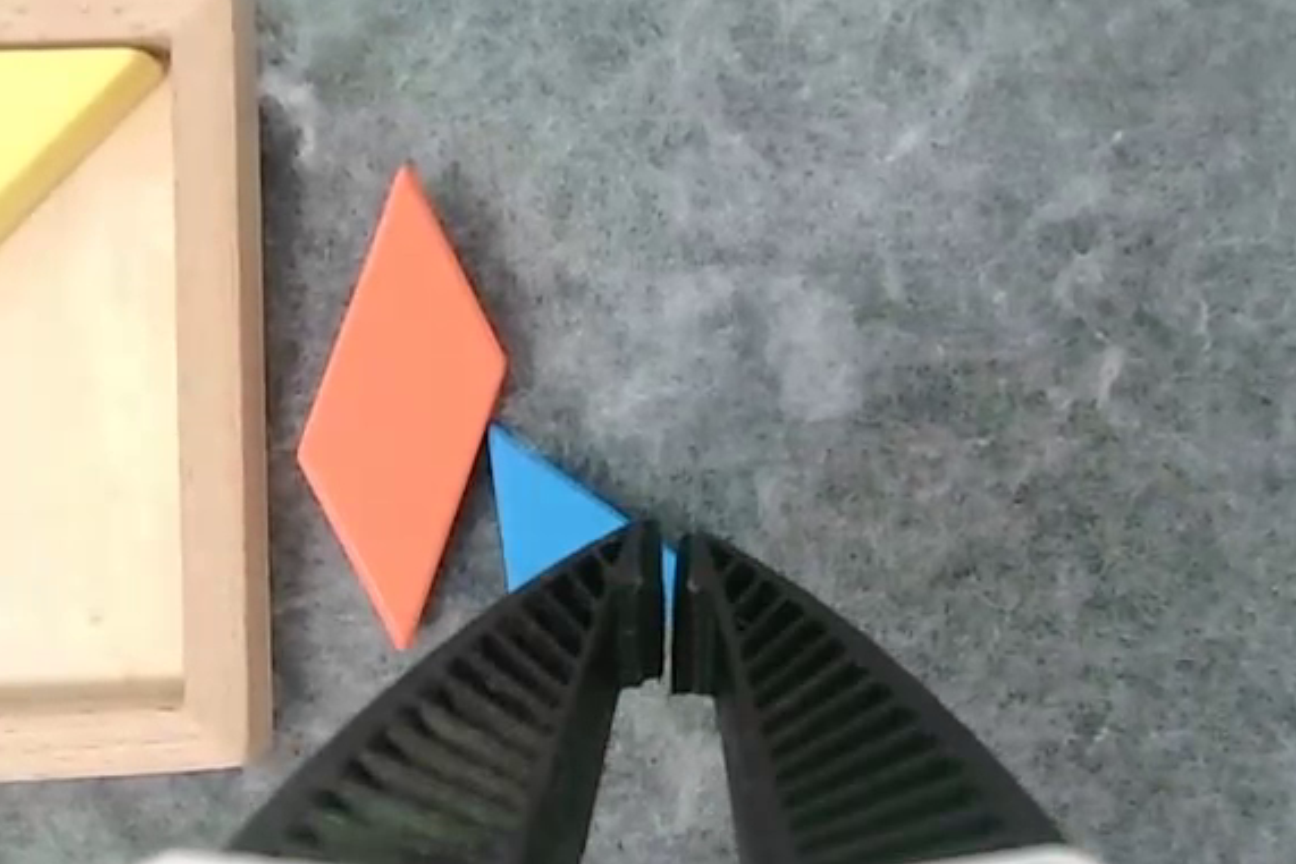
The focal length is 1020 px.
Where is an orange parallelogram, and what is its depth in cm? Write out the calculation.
Position in the image: (402, 407)
Edge pixels: (324, 380), (484, 437)
Apparent size = √((484 − 324)² + (437 − 380)²) = 170 px
Physical size ≈ 2.5 cm
Distance from the camera = focal length × physical size / apparent size = 1020 × 2.5 / 170 = 15.0 cm
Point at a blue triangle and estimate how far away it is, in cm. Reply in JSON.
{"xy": [543, 509], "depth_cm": 16.2}
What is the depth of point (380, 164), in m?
0.17
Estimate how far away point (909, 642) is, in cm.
17.1
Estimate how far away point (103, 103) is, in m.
0.16
